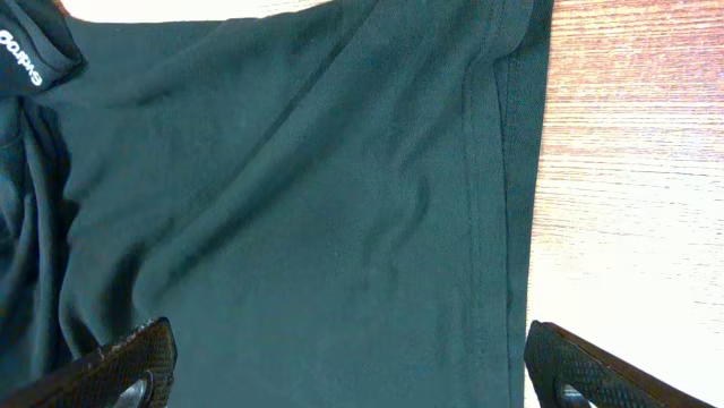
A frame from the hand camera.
Side offset from my fingertips to the black fabric at [267, 176]? Give it in cm.
6.1 cm to the left.
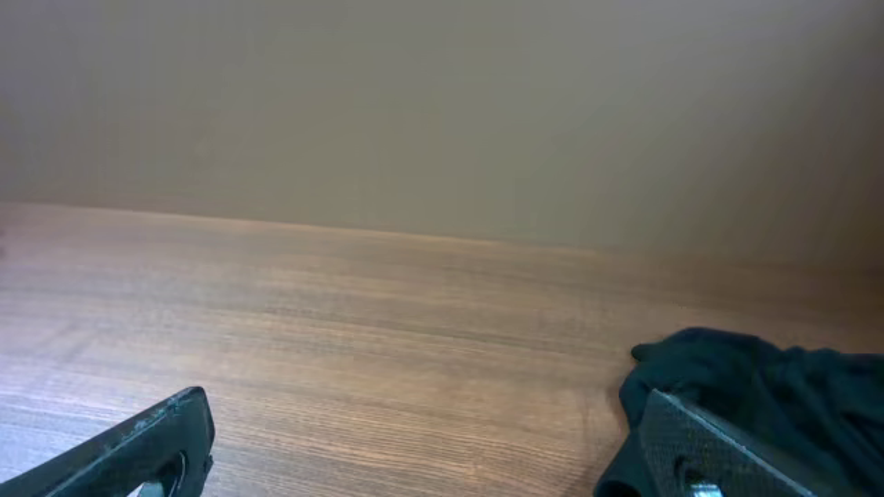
Side offset from my fingertips to the black fabric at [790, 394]? Give it in cm.
24.4 cm to the right.
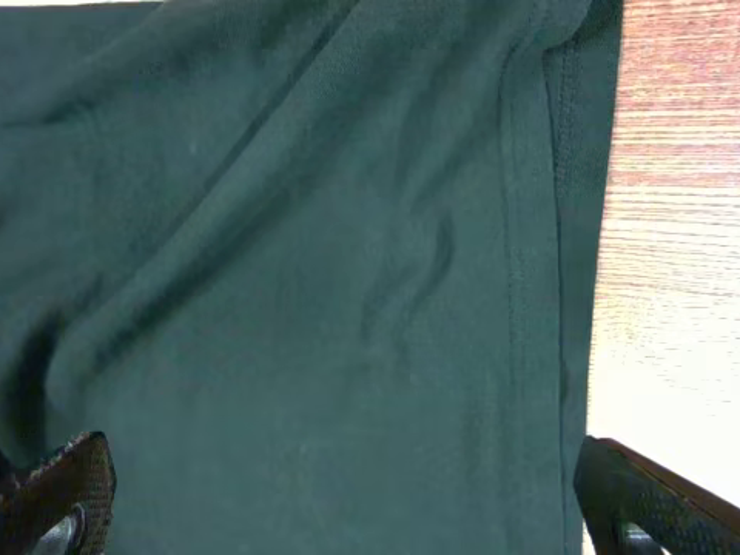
Side offset from my fingertips to the black fabric at [273, 187]? Give it in cm.
3.8 cm to the left.
